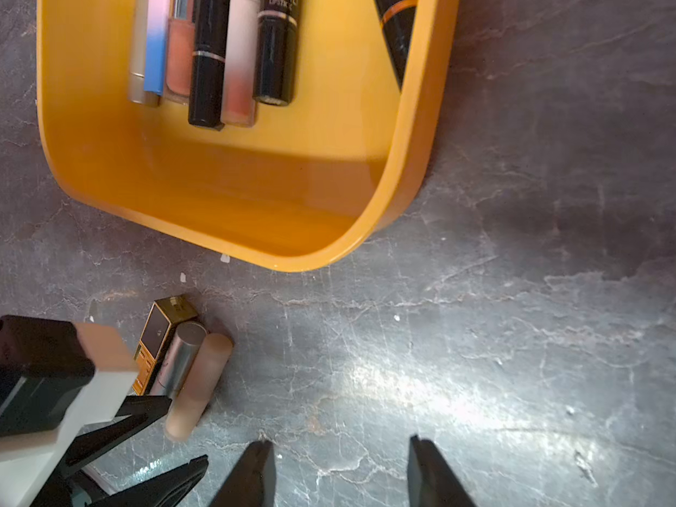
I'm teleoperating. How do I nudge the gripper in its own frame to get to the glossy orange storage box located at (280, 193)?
3.5 cm to the left, 2.1 cm up and 14.7 cm forward

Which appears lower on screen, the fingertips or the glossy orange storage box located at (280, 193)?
the fingertips

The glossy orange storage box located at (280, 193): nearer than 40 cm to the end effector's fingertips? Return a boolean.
true

